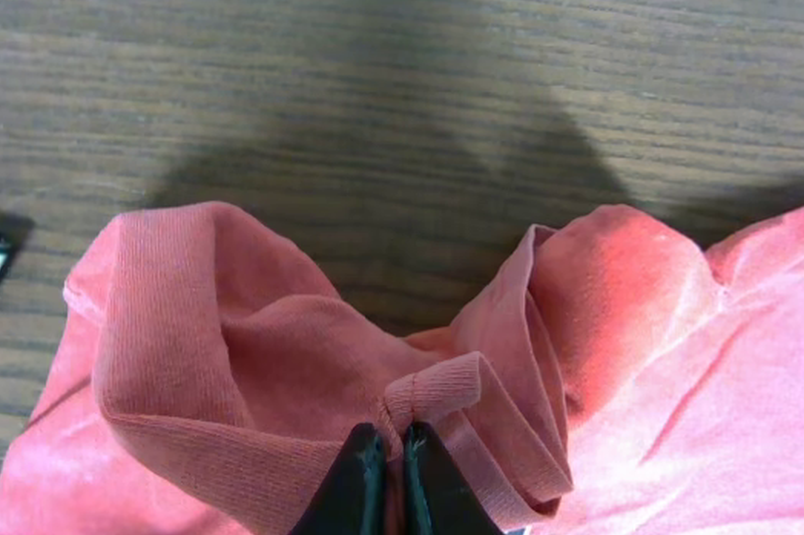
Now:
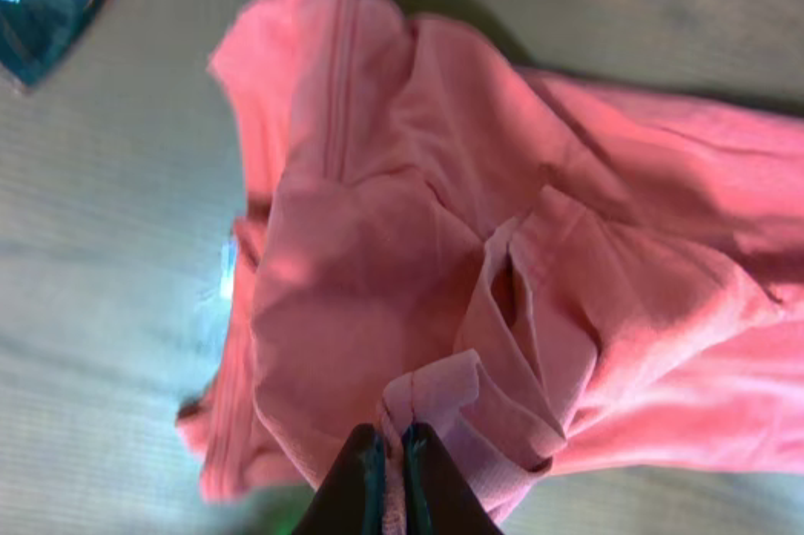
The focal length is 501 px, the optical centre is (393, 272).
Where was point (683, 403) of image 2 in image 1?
out of view
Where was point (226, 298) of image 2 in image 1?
out of view
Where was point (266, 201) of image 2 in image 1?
out of view
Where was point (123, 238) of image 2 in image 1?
out of view
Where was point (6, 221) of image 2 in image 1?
out of view
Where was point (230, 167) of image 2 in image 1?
out of view
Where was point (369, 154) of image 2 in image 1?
out of view
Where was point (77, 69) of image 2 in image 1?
out of view
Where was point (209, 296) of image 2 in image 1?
out of view
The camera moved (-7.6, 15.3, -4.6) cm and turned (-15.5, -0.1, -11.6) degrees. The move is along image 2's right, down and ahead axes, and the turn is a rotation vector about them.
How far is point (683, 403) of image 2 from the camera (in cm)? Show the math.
In image 1: out of view, so can't triangulate
Estimated depth ≈ 29.7 cm
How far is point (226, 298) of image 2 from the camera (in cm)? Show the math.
In image 1: out of view, so can't triangulate
Estimated depth ≈ 26.7 cm
